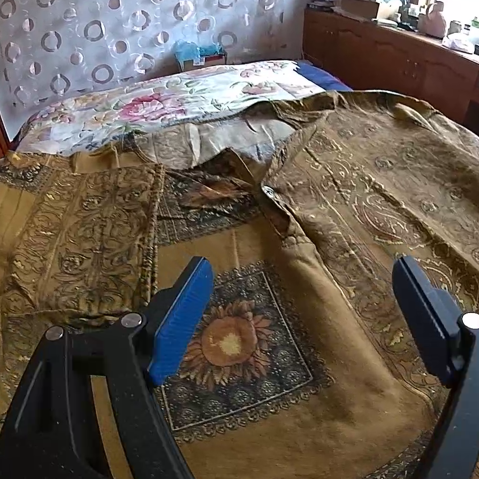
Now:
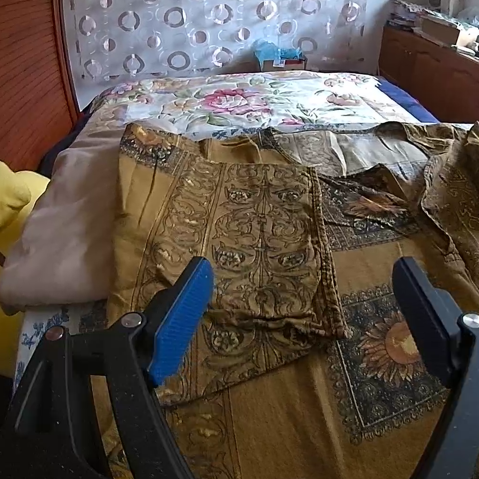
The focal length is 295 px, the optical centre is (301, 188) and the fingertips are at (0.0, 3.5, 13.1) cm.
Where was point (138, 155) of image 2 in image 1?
[10, 179]
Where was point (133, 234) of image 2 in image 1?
out of view
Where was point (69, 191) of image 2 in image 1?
out of view
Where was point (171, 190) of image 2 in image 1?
[34, 207]
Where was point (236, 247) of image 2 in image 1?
[78, 251]
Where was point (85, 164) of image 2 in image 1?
out of view
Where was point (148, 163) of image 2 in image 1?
[18, 185]
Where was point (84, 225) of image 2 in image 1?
out of view
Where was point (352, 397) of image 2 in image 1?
[163, 398]
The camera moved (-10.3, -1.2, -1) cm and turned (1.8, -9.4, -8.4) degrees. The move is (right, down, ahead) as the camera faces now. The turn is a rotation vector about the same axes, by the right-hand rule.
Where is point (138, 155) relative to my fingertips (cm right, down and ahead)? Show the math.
In image 1: (10, 179)
Lens distortion: too large to triangulate
Depth ≈ 23.4 cm
Right of the camera ≈ -14.7 cm
Down from the camera ≈ -2.9 cm
From the fingertips = (right, down, depth) - fingertips = (-14.7, -2.9, 23.4) - (0.0, 3.5, 13.1) = (-14.7, -6.4, 10.3) cm
Between the fingers? no
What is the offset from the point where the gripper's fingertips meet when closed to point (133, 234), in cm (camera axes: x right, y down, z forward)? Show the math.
In image 1: out of view, so can't triangulate
Depth ≈ 17.9 cm
Right of the camera ≈ -11.7 cm
Down from the camera ≈ 3.2 cm
From the fingertips = (right, down, depth) - fingertips = (-11.7, 3.2, 17.9) - (0.0, 3.5, 13.1) = (-11.7, -0.3, 4.8) cm
Between the fingers? no
